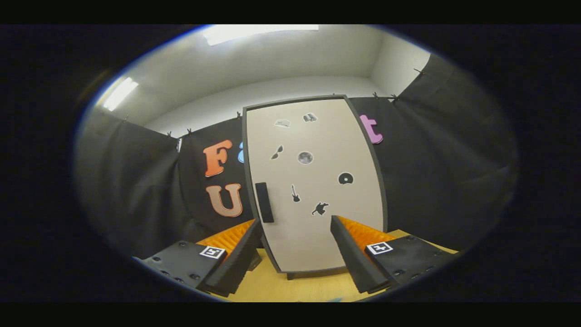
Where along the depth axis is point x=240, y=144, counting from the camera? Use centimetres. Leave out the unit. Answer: 106.5
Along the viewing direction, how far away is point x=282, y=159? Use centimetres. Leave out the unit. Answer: 44.8
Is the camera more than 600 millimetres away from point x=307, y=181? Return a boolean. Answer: False
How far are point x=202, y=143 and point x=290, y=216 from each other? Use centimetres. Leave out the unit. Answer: 115.1
